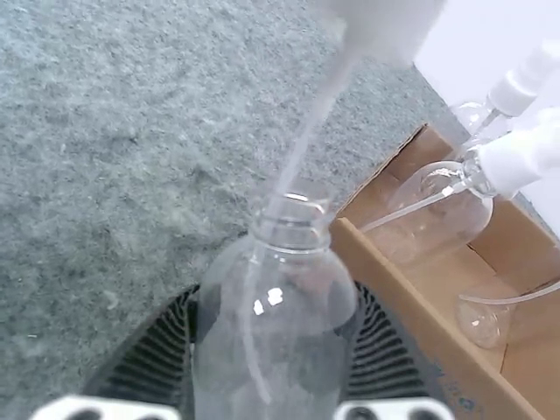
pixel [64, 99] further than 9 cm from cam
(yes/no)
yes

